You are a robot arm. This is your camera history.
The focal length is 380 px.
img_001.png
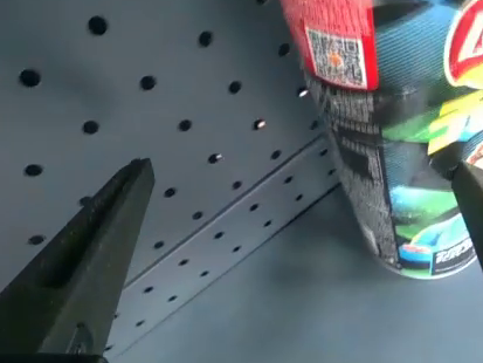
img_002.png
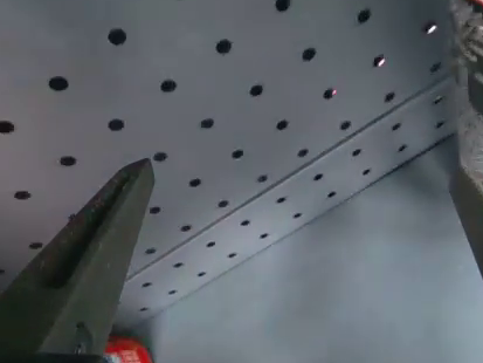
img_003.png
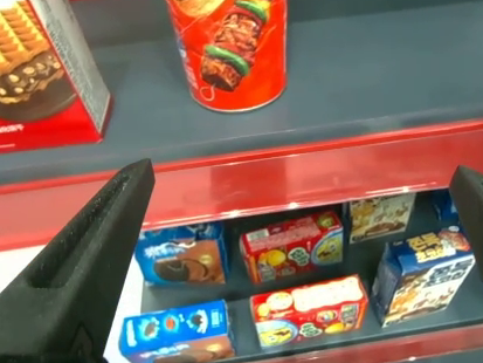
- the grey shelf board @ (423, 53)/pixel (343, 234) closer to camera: grey shelf board @ (423, 53)
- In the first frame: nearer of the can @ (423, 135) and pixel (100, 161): can @ (423, 135)
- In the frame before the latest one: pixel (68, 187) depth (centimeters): 16.7
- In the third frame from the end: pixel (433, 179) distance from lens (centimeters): 12.4
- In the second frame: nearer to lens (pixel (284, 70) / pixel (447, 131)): pixel (284, 70)
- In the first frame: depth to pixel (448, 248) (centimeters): 15.9
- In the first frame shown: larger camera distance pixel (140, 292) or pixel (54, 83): pixel (140, 292)
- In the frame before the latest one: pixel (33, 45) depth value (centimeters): 12.2
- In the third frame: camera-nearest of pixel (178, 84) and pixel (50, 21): pixel (50, 21)
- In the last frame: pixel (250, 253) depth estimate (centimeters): 54.4
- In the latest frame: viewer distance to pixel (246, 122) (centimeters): 24.3
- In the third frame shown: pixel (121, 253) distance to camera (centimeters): 10.3
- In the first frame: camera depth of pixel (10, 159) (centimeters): 13.1
